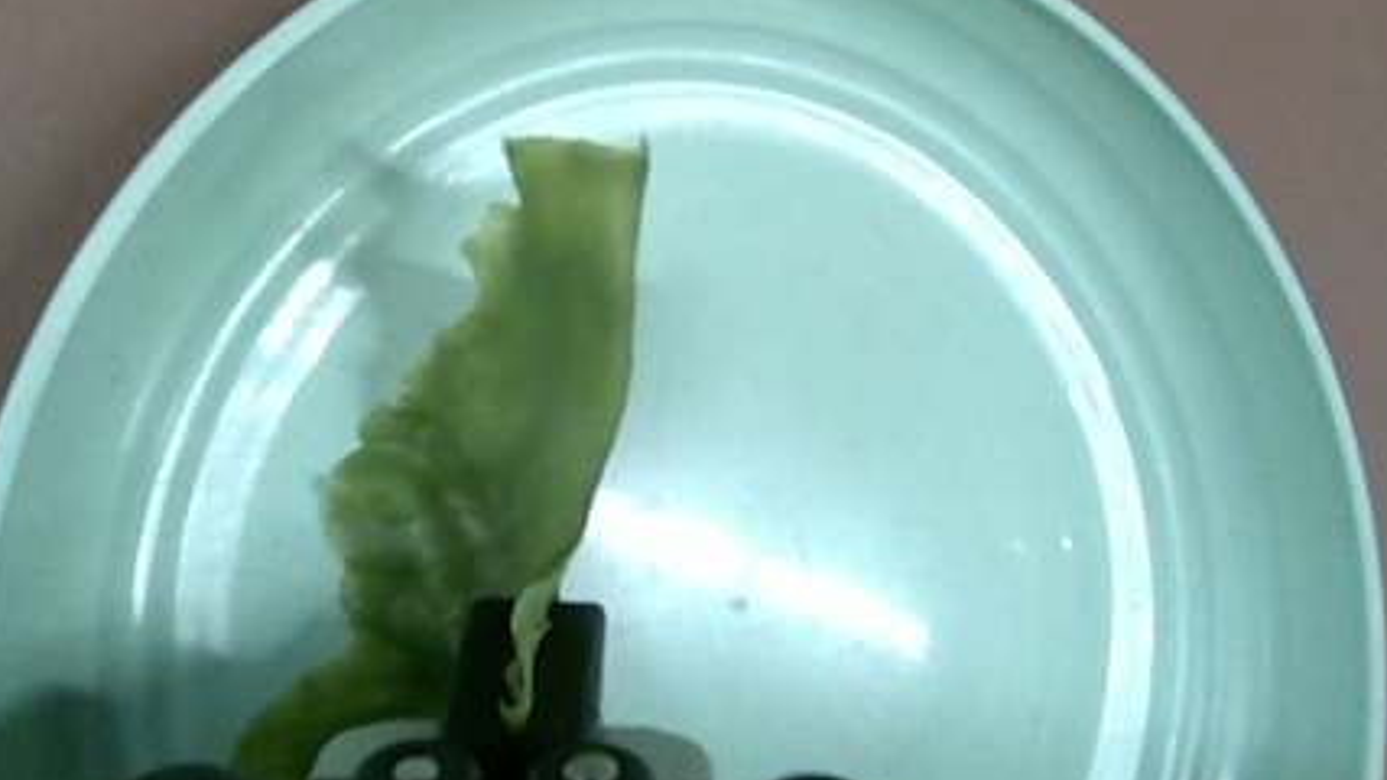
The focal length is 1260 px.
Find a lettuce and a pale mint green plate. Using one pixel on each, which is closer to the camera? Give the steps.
Lettuce: at (462, 492), depth ~ 15.5 cm
Pale mint green plate: at (982, 518), depth ~ 19.7 cm
Compare the depths: 15.5 < 19.7
Closer to the camera: lettuce
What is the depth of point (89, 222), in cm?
16.0
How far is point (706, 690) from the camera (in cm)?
17.8
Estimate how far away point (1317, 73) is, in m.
0.247
